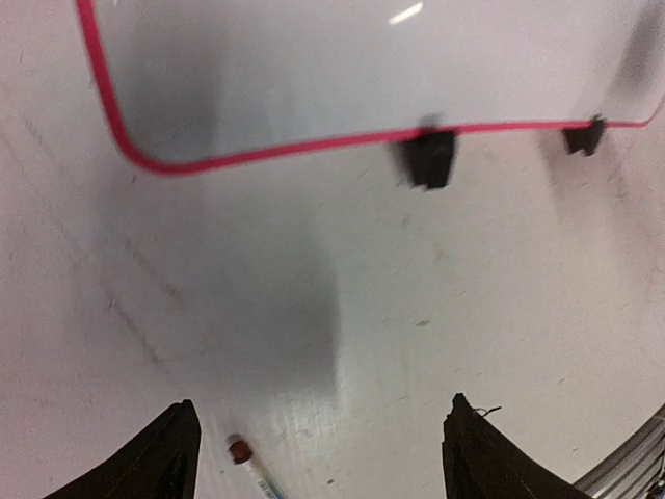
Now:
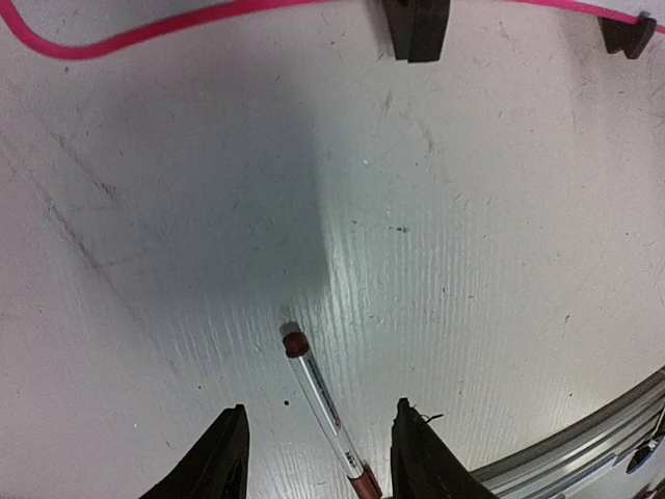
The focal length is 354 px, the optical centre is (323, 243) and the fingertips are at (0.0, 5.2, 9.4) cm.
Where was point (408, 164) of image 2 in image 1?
[424, 270]
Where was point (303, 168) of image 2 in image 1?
[343, 278]
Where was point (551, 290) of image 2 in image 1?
[546, 359]
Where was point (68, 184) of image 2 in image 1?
[132, 284]
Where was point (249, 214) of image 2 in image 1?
[302, 317]
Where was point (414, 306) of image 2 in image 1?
[433, 385]
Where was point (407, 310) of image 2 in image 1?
[428, 389]
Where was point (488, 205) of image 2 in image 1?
[488, 296]
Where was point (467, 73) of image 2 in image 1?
[463, 191]
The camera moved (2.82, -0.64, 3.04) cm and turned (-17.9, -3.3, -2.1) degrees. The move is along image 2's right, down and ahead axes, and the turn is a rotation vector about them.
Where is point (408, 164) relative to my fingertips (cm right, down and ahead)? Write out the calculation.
Same point in image 1: (424, 270)
Lens distortion: small
With the camera's turn undone = (424, 270) rotated by (17.9, 3.3, 2.1) degrees = (450, 162)
Shift in x = 450 - 408 = 42 px
Pixels from centre = 450 - 323 = 127 px
Depth = (focal length * move right - pixels from centre * move ahead) / shift = (354 * 2.82 - 127 * 3.04) / 42 = (998.28 - 386.08) / 42 = 612.2 / 42 = 14.6 cm
Right of the camera = (x - centre x) * depth / focal length = (408 - 323) * 14.6 / 354 = 3.5 cm
Down from the camera = (y - centre y) * depth / focal length = (164 - 243) * 14.6 / 354 = -3.3 cm
From the fingertips = (right, down, depth) - fingertips = (3.5, -3.3, 14.6) - (0.0, 5.2, 9.4) = (3.5, -8.5, 5.2) cm
If I closed now, would that point be between the fingertips? no
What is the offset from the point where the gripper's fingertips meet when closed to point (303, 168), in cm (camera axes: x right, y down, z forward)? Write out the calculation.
Same point in image 1: (343, 278)
Lens distortion: small
With the camera's turn undone = (343, 278) rotated by (17.9, 3.3, 2.1) degrees = (365, 167)
Shift in x = 365 - 303 = 62 px
Pixels from centre = 365 - 323 = 42 px
Depth = (focal length * move right - pixels from centre * move ahead) / shift = (354 * 2.82 - 42 * 3.04) / 62 = (998.28 - 127.68) / 62 = 870.6 / 62 = 14.0 cm
Right of the camera = (x - centre x) * depth / focal length = (303 - 323) * 14.0 / 354 = -0.8 cm
Down from the camera = (y - centre y) * depth / focal length = (168 - 243) * 14.0 / 354 = -3.0 cm
From the fingertips = (right, down, depth) - fingertips = (-0.8, -3.0, 14.0) - (0.0, 5.2, 9.4) = (-0.8, -8.2, 4.6) cm
If I closed now, would that point be between the fingertips? no
